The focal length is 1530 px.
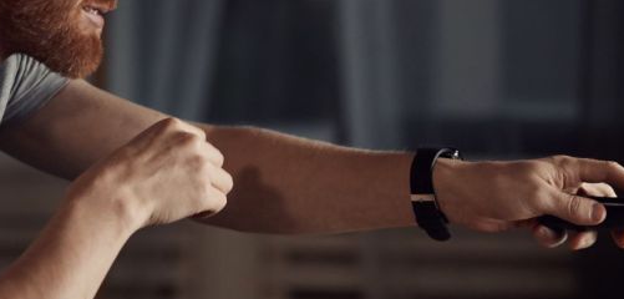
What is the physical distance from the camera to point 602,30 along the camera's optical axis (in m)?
2.85

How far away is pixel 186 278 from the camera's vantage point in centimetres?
298

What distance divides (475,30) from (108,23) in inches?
28.4

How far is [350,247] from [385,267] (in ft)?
0.25

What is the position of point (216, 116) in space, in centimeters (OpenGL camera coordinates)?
(-19, 7, -306)

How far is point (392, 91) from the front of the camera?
2957 mm

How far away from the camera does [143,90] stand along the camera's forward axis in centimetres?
305

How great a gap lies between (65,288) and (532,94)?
6.36 ft

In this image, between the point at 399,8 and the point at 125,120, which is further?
the point at 399,8

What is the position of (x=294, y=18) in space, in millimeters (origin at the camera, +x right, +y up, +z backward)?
(-34, 257, -3012)

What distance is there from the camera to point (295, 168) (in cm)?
159

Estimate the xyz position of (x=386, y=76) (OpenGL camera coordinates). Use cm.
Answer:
(14, 14, -296)

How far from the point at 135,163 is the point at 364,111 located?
1742 mm

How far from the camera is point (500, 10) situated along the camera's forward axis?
2.95 m

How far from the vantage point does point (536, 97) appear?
294cm

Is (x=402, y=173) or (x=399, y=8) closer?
(x=402, y=173)

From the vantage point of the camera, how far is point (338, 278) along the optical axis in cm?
293

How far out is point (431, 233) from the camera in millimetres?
1551

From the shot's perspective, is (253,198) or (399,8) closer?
(253,198)

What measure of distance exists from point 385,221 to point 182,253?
1468 mm

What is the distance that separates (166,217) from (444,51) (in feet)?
5.83
